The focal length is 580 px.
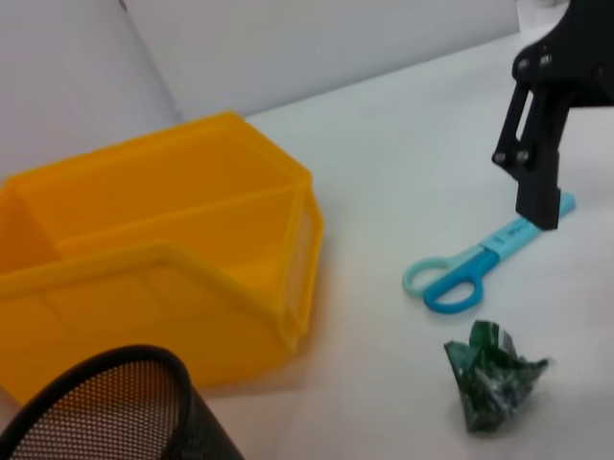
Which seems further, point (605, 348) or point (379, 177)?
point (379, 177)

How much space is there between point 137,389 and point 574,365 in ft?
0.66

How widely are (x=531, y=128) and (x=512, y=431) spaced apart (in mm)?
134

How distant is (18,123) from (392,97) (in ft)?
1.13

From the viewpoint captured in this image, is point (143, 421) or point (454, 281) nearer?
point (143, 421)

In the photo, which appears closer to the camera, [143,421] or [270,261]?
[143,421]

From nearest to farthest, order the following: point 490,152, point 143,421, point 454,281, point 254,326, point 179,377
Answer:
point 179,377
point 143,421
point 254,326
point 454,281
point 490,152

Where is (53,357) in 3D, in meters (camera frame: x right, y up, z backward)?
(-0.145, -0.074, -0.347)

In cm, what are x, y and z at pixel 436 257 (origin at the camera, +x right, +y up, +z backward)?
(8.5, -1.6, -36.7)

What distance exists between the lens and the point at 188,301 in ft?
0.98

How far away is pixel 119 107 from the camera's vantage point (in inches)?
23.95

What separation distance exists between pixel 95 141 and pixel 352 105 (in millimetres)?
259

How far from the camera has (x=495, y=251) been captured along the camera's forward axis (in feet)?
1.15

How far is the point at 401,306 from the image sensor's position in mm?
353

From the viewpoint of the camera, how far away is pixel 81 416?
24.8 cm

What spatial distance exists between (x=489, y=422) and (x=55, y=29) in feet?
1.61

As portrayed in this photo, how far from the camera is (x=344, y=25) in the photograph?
2.106ft

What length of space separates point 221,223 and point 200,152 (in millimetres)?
55

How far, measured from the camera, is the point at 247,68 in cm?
68.5

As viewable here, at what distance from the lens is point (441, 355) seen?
1.026 feet

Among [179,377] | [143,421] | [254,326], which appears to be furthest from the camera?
[254,326]

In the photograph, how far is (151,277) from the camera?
29.1 centimetres

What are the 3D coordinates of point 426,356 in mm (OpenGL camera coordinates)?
(68, -67, -315)
